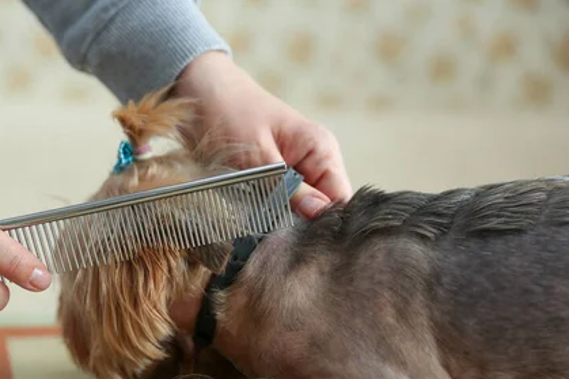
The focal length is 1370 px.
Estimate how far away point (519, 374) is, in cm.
70.3
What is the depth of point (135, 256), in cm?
76.9
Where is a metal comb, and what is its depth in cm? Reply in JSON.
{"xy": [158, 218], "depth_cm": 75.0}
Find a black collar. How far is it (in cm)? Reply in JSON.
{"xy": [220, 285], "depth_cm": 77.1}
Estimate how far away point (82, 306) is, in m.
0.802
